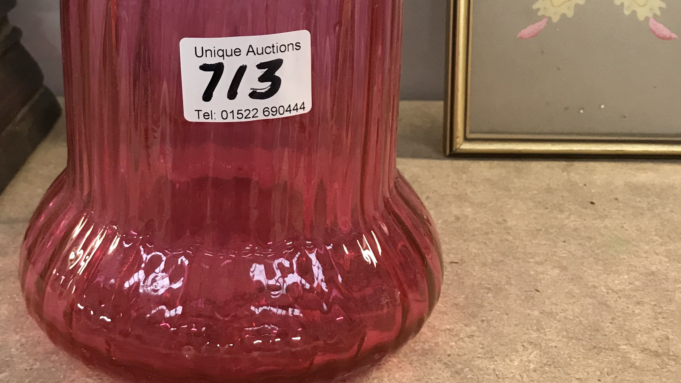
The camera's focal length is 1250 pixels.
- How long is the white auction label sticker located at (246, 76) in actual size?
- 3.6 cm
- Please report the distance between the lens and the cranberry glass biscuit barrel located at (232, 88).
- 34.4 cm
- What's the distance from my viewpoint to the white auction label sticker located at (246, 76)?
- 34.3 cm
